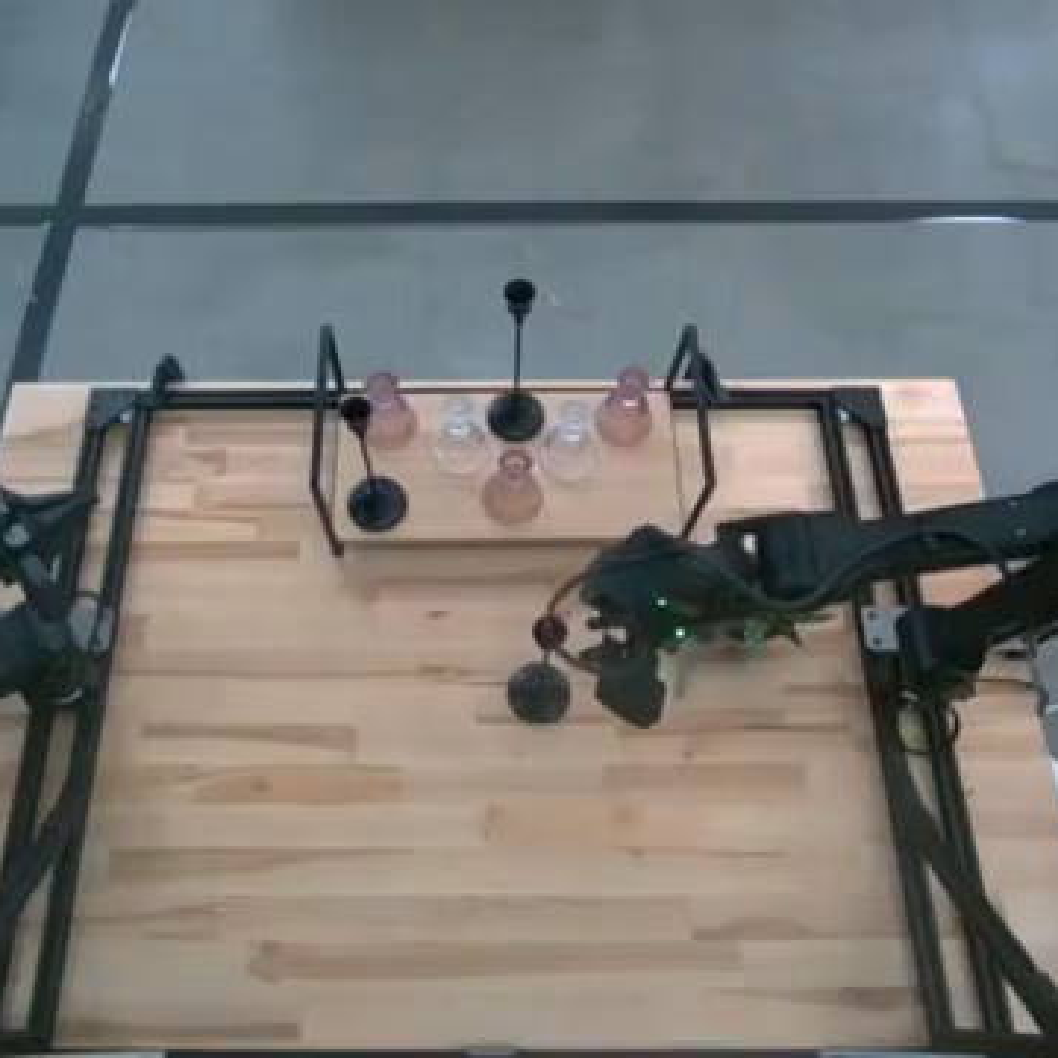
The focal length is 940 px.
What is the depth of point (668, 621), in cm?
80.5
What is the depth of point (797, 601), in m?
0.71
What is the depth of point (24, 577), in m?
0.75
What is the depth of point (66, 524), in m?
0.82
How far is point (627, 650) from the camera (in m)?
0.84
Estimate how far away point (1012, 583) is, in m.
0.81
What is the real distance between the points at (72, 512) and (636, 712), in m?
0.52
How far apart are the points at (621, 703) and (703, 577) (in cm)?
14.2
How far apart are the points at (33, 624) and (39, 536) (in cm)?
19.2
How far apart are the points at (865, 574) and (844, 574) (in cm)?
1.7
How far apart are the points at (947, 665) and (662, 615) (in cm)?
30.2
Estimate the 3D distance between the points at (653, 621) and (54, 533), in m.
0.53
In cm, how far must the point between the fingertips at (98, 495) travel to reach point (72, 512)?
3.5
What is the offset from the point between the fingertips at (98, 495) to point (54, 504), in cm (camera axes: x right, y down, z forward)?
-3.0, 0.9, -2.3
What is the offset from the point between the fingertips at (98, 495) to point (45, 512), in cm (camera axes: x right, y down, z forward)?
-3.8, 1.6, -2.2
